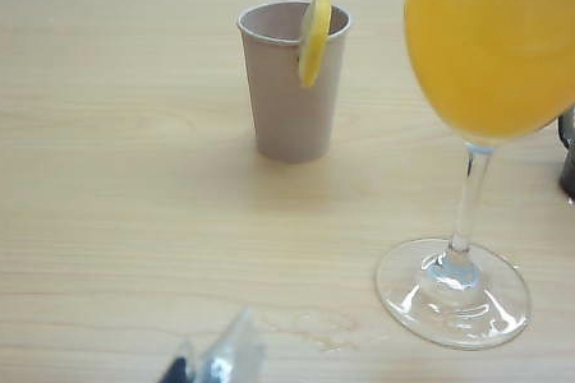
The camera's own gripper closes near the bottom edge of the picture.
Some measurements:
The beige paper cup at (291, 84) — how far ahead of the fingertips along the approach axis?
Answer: 26.5cm
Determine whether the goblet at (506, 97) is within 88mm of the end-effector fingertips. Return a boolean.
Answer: false
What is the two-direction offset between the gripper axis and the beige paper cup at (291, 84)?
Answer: 3.3cm right, then 5.8cm down
